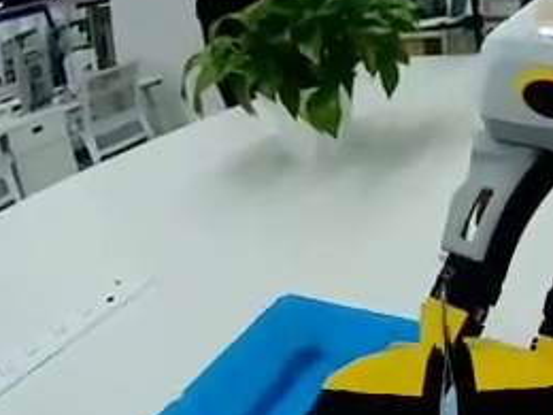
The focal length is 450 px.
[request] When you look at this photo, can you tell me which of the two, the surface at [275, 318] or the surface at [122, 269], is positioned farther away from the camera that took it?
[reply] the surface at [122, 269]
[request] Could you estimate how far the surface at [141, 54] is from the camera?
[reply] approx. 3.395 m
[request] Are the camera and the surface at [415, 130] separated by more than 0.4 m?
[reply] yes
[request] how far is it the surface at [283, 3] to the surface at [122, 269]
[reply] approx. 0.471 m
